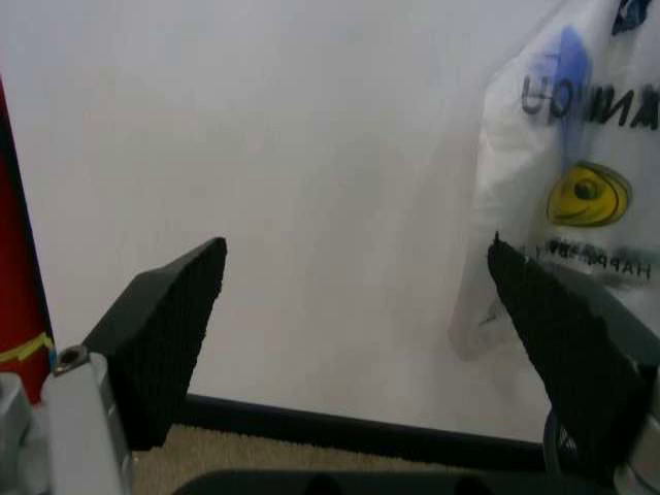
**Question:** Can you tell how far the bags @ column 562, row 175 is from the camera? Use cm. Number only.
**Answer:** 40.9

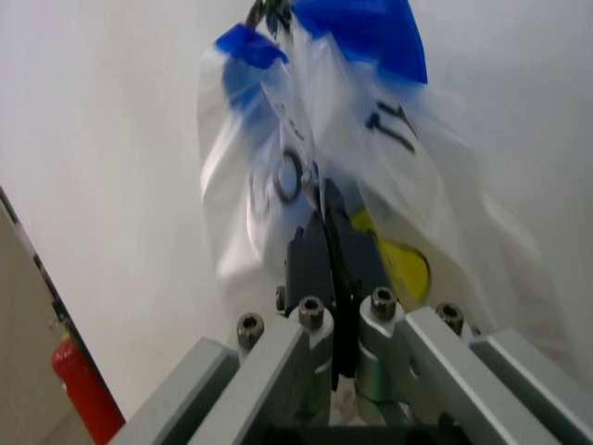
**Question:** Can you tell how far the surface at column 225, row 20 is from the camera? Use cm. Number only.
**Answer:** 35.7

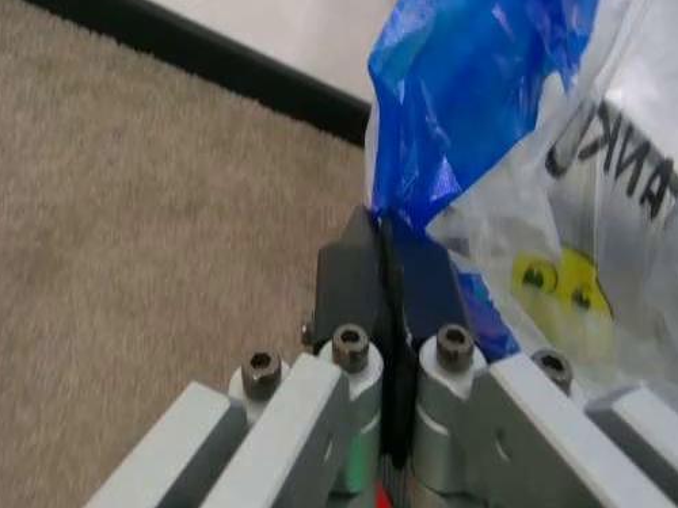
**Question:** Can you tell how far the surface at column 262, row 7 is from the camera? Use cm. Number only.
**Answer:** 42.0

